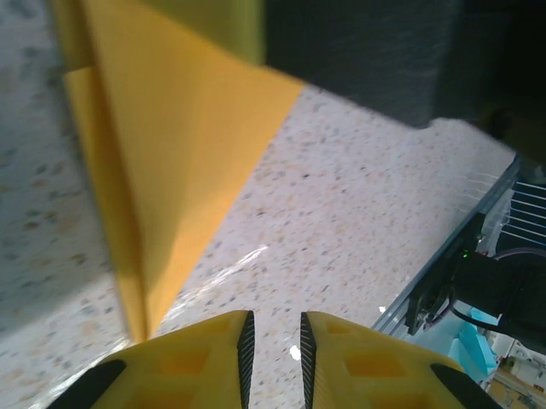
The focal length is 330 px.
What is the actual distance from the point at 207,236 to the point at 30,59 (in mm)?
73

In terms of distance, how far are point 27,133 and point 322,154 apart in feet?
0.38

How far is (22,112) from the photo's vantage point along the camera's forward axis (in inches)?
2.86

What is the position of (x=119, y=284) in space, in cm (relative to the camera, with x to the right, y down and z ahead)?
(-4.8, 2.5, 10.3)

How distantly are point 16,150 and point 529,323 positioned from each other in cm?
41.5

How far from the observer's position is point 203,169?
11.2 centimetres

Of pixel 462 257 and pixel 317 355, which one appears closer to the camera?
pixel 317 355

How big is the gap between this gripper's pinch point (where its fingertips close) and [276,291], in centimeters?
7.5

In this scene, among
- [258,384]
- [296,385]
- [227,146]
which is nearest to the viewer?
[227,146]

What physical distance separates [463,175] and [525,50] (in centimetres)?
32.7

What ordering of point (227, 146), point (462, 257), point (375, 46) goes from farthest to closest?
point (462, 257) > point (227, 146) > point (375, 46)

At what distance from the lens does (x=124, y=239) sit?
0.326 ft

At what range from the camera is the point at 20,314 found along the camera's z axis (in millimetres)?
86

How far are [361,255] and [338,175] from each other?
3.05 inches

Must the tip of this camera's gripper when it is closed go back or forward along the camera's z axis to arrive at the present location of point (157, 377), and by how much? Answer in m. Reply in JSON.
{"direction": "back", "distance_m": 0.035}

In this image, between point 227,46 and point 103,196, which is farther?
point 103,196

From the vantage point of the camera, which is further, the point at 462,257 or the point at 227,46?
the point at 462,257

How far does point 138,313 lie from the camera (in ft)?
0.37

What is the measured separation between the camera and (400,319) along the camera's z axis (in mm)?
354

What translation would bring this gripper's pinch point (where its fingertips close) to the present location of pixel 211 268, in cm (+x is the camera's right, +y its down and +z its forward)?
(-2.5, -0.9, 3.7)

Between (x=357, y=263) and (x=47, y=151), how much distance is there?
19.4 cm

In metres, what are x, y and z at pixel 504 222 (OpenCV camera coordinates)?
(0.445, 0.036, 0.632)

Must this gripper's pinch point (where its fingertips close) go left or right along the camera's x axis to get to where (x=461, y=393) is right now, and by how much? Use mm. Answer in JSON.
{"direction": "right", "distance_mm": 30}

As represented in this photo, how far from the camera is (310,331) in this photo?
0.07 meters

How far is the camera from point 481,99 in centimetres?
6.5

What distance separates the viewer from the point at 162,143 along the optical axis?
9.8 cm

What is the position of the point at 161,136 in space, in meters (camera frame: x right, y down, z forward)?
(-0.033, -0.020, 0.097)
